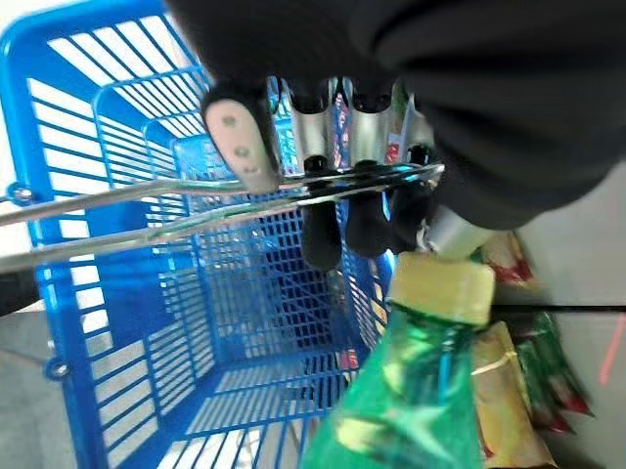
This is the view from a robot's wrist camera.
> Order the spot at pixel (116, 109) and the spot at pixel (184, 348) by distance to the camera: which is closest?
That's the spot at pixel (116, 109).
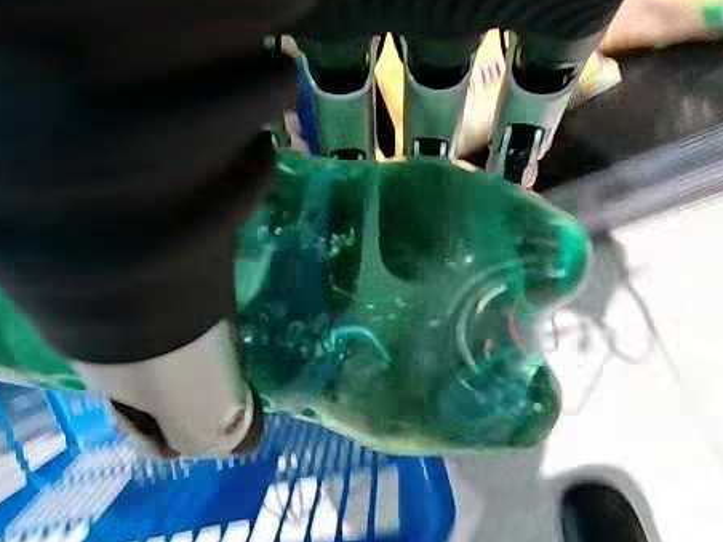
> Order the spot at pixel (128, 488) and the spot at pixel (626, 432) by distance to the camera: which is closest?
That's the spot at pixel (128, 488).
